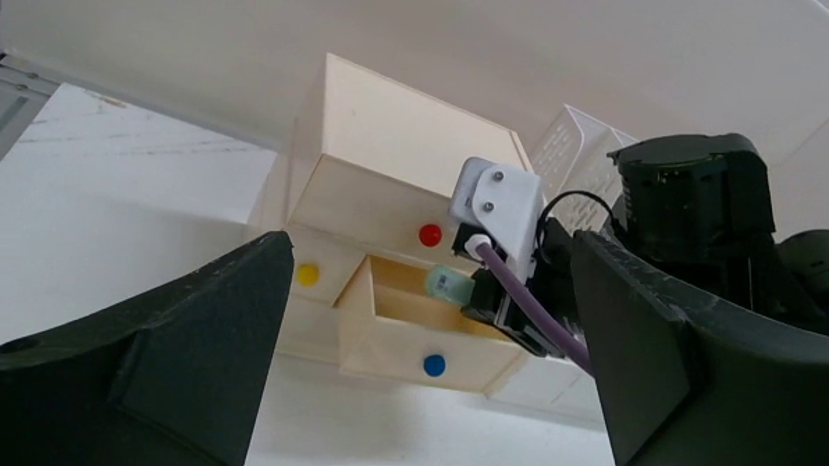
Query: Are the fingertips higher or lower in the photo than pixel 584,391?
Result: higher
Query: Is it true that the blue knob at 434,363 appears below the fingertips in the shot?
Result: yes
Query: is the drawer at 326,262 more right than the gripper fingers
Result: no
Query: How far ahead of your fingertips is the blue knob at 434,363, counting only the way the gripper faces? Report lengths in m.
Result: approximately 0.089 metres
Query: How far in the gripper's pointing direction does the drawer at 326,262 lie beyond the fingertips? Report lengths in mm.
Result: approximately 158 millimetres
